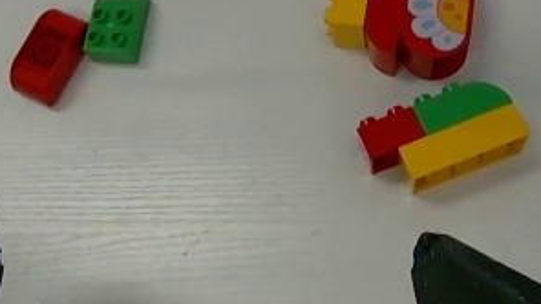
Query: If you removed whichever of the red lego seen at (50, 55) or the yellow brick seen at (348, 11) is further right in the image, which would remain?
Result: The red lego
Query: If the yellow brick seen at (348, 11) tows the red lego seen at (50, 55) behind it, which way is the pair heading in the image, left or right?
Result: Right
